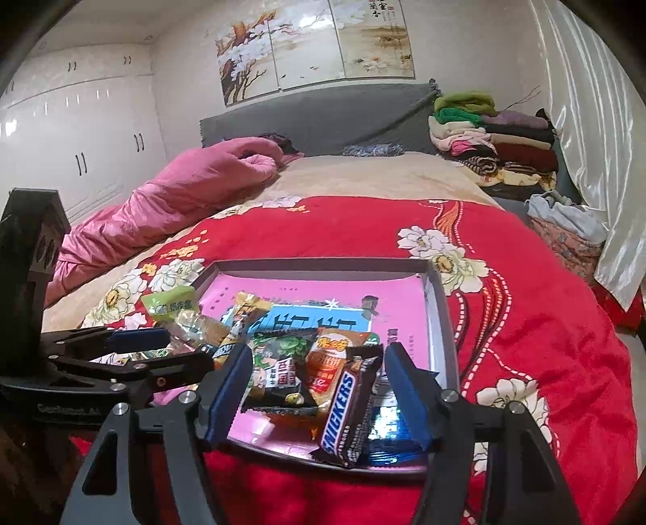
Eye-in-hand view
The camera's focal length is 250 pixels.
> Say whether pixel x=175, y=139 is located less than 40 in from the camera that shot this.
No.
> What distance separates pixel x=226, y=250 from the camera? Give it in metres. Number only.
0.432
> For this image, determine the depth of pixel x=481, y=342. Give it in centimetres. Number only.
19.2
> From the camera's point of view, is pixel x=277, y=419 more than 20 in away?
No.
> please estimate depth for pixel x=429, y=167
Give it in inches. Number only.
38.0
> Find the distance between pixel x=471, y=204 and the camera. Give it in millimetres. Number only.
484
